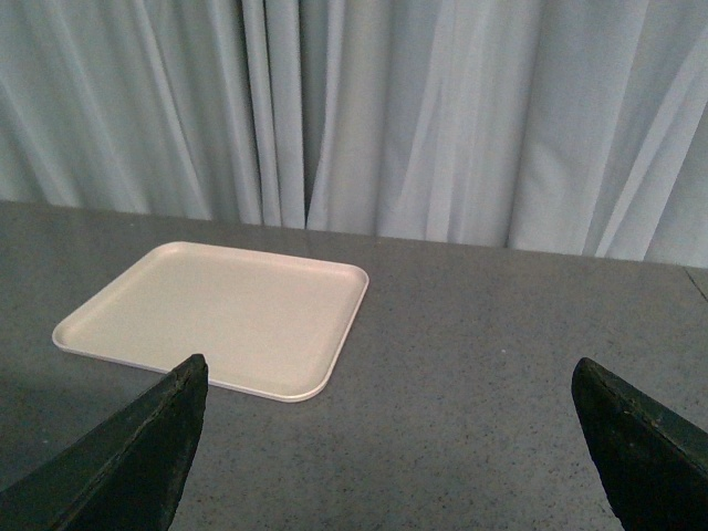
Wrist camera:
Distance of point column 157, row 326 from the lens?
Approx. 49.7 centimetres.
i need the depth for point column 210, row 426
Approx. 38.2 centimetres.
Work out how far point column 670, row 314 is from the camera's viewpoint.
Approx. 51.2 centimetres.
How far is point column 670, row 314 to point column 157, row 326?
Approx. 59.5 centimetres.
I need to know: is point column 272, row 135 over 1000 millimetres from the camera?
No.
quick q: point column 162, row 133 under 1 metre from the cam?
Yes.
